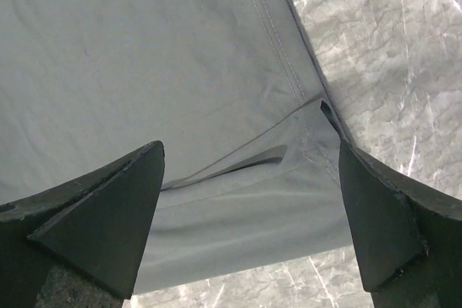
Question: teleop check: sideways distance from claw to the grey cloth located at (140,26)? Roughly is fine. Reply in plain English.
Answer: It comes to 9 cm left.

Question: So how far away from us is the grey cloth located at (140,26) in this picture? Roughly is fine. Reply in plain English.
Answer: Roughly 25 cm from the viewpoint.

